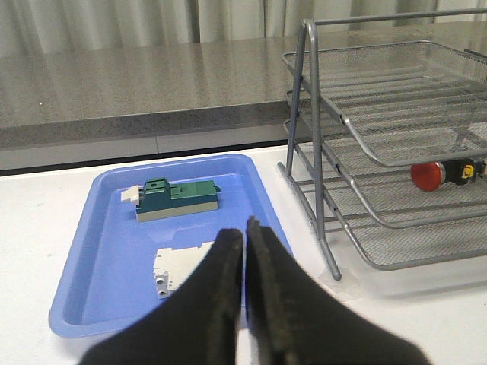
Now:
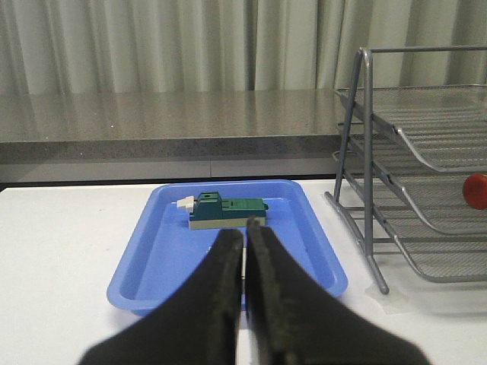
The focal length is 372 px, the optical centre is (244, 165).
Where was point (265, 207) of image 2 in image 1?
[217, 190]
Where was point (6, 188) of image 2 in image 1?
out of view
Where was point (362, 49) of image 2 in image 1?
[306, 23]
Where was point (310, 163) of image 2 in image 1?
[262, 131]
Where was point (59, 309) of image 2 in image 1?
[1, 335]
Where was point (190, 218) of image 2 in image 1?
[137, 211]
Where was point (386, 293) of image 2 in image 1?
[339, 279]
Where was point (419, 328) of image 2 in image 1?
[370, 315]
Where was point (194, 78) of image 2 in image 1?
[132, 32]
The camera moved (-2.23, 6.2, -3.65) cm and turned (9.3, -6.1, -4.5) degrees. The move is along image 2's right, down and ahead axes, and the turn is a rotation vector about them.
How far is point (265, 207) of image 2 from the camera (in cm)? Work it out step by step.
Match in image 1: (217, 190)
Lens distortion: small
With the camera's turn undone = (217, 190) rotated by (-9.3, 6.1, 4.5) degrees = (252, 251)
Disparity in y = 251 - 207 = 44 px
Pixels from centre = 251 - 165 = 86 px
Depth = (focal length * move down - pixels from centre * move ahead) / disparity = (372 * 6.2 - 86 * (-3.65)) / 44 = (2306.4 - (-313.9)) / 44 = 2620.3 / 44 = 59.6 cm
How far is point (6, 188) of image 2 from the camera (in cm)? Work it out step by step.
Match in image 1: out of view, so can't triangulate
Depth ~ 75.9 cm
